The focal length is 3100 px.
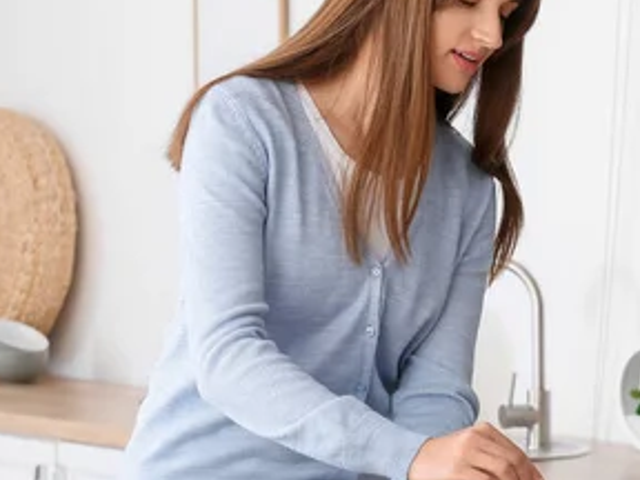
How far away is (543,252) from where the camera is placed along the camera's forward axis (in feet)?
18.8

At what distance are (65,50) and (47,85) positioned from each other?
11 centimetres

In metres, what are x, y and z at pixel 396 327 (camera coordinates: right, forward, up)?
(0.08, 3.34, -0.09)

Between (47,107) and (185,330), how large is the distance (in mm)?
4086

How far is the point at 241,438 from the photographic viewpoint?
10.7 feet

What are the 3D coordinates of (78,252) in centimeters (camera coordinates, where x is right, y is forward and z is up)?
(-56, 718, -3)

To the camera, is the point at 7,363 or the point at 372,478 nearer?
the point at 372,478

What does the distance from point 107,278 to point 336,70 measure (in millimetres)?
3787

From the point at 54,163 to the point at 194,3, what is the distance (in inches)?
24.7

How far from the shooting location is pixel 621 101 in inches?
217

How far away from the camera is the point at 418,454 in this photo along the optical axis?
292 centimetres

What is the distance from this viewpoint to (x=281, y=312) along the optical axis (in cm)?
324

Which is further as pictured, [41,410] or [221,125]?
[41,410]

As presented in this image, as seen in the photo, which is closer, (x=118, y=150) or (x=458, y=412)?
(x=458, y=412)

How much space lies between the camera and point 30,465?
19.7 ft

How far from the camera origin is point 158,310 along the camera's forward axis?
686 cm

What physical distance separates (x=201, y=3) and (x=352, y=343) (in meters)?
3.46

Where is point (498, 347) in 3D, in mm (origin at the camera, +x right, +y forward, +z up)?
(338, 5848, -203)

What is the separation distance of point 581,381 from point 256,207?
2549mm

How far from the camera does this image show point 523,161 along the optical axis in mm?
5774

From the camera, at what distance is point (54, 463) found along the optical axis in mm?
5918

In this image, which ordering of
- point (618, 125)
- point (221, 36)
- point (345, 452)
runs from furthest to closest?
point (221, 36)
point (618, 125)
point (345, 452)

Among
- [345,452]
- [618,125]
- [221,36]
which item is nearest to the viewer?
[345,452]
